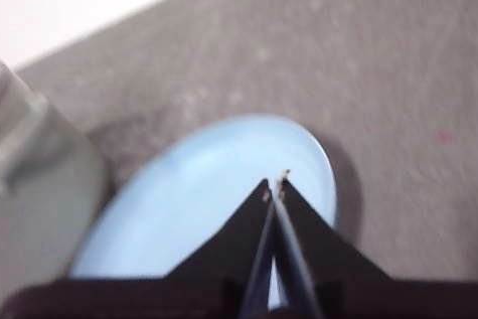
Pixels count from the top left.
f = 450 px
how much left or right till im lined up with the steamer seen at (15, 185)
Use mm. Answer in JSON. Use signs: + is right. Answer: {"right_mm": -168}
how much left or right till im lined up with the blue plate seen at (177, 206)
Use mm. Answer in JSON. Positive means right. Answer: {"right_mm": -75}
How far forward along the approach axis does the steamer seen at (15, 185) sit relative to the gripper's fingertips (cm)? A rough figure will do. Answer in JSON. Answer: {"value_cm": 14}
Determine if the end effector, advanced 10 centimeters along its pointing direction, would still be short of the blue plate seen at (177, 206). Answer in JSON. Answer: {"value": true}
